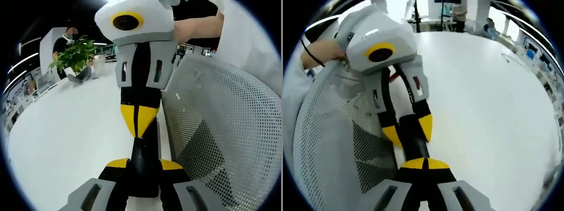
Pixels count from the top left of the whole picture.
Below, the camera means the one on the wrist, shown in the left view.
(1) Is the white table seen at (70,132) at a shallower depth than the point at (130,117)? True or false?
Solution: False.
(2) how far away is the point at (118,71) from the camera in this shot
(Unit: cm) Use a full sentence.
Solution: Looking through the camera, the point at (118,71) is about 11 centimetres away.
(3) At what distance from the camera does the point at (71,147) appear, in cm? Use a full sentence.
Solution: From the viewpoint of this photo, the point at (71,147) is 13 centimetres away.
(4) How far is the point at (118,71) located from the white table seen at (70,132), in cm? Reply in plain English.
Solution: Straight-line distance, the point at (118,71) to the white table seen at (70,132): 18 centimetres.
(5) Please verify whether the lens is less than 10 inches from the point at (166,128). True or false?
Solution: True.
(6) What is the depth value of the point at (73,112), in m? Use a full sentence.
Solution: The distance from the camera to the point at (73,112) is 0.22 metres.
